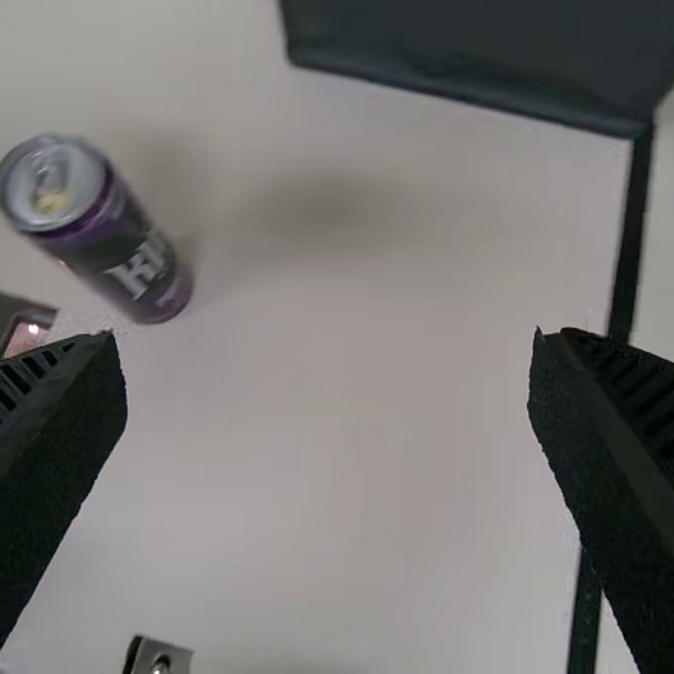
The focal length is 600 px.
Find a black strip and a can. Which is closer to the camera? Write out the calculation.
Black strip: at (586, 620), depth ≈ 36.1 cm
Can: at (59, 192), depth ≈ 28.2 cm
Depths: 28.2 < 36.1
Answer: can
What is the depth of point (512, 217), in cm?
44.5
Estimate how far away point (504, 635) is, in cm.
35.8
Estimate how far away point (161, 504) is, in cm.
38.0
